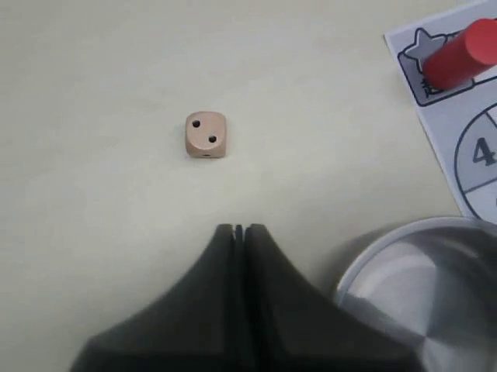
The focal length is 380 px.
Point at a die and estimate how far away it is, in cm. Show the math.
Position in the image: (206, 125)
Edges: (185, 134), (226, 134)
Size in pixels = 226 - 185 = 41 px
True size ≈ 2.8 cm
Distance from the camera = focal length * true size / size in pixels = 380 * 2.8 / 41 = 26.0 cm
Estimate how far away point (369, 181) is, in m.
0.303
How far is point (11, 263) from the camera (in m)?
0.281
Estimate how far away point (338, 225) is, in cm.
29.7
